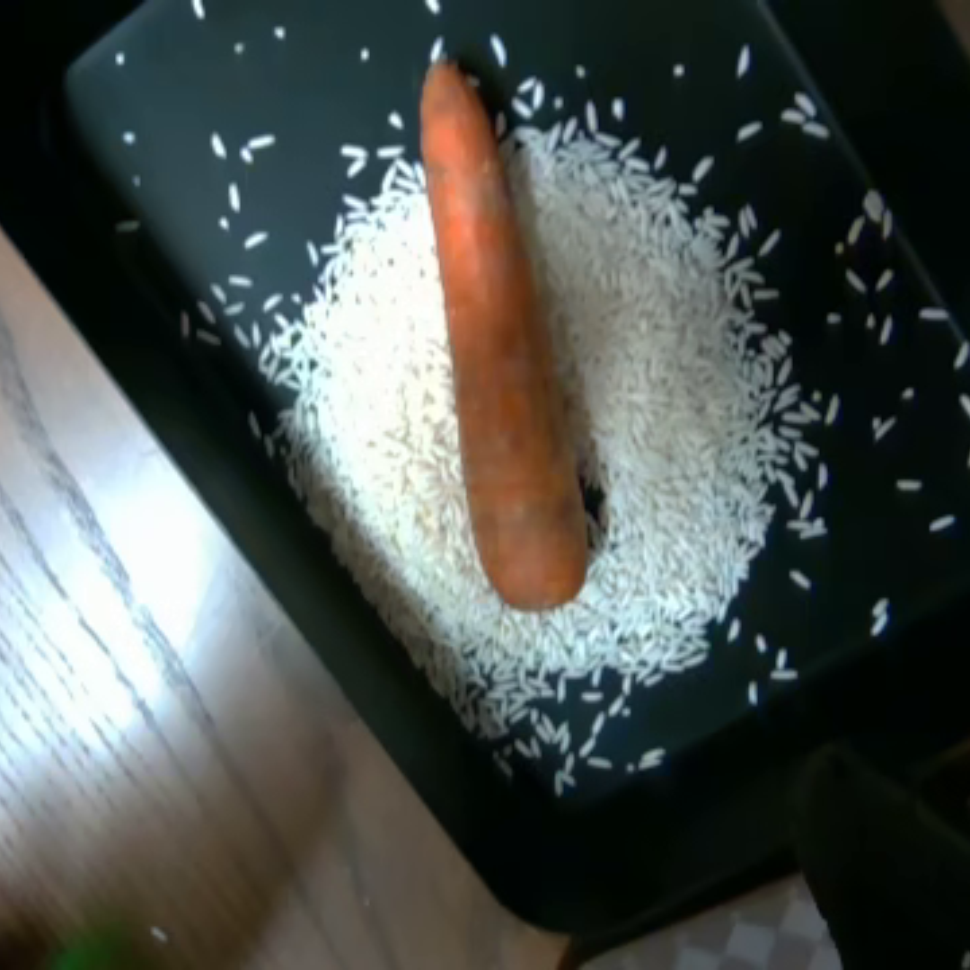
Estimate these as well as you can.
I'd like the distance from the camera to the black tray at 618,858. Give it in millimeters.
~238 mm
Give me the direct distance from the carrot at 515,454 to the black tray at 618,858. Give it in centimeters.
~11.7 cm
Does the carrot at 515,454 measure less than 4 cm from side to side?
Yes
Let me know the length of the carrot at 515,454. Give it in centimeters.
~13.1 cm
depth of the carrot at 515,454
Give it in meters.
~0.211 m
